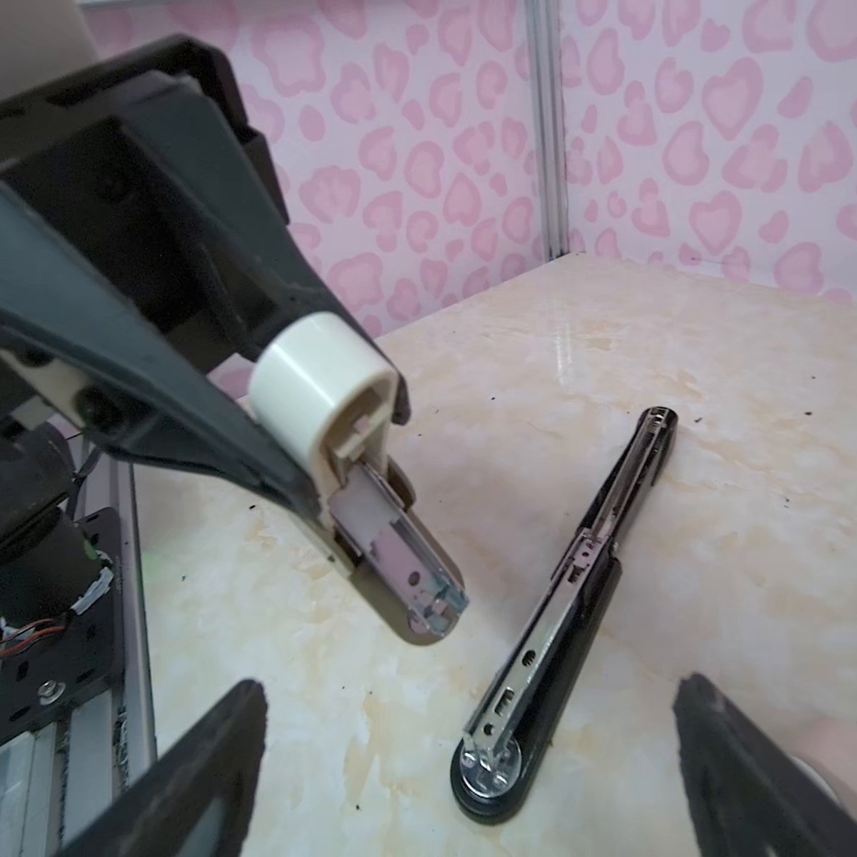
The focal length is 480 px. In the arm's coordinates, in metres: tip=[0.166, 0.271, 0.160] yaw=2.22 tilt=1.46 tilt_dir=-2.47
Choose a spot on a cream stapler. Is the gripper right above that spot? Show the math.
Cream stapler: at (323, 372)
Spot straight below the gripper: below the picture
Offset right in the picture ≈ -0.010 m
Offset up in the picture ≈ 0.018 m
Picture right, in the arm's axes = (cos(yaw), sin(yaw)) = (cos(2.22), sin(2.22)) = (-0.605, 0.797)
Picture up, in the arm's axes = (-sin(yaw), cos(yaw)) = (-0.797, -0.605)
Move = offset right × picture right + offset up × picture up = -0.010 × (-0.605, 0.797) + 0.018 × (-0.797, -0.605) = (-0.008, -0.019) m
Goal = tip + move = (0.166, 0.271) + (-0.008, -0.019) = (0.158, 0.252) m
Length of the move = √((-0.008)² + (-0.019)²) = 0.021 m
Lined up (within 0.02 m)? 0.021 ≥ 0.02, so no
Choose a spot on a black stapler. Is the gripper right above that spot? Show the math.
Black stapler: at (564, 593)
Spot straight below the gripper: below the picture
Offset right in the picture ≈ 0.032 m
Offset up in the picture ≈ 0.123 m
Picture right, in the arm's axes = (cos(yaw), sin(yaw)) = (cos(2.22), sin(2.22)) = (-0.605, 0.797)
Picture up, in the arm's axes = (-sin(yaw), cos(yaw)) = (-0.797, -0.605)
Move = offset right × picture right + offset up × picture up = 0.032 × (-0.605, 0.797) + 0.123 × (-0.797, -0.605) = (-0.117, -0.049) m
Goal = tip + move = (0.166, 0.271) + (-0.117, -0.049) = (0.049, 0.222) m
Length of the move = √((-0.117)² + (-0.049)²) = 0.127 m
Lined up (within 0.02 m)? 0.127 ≥ 0.02, so no
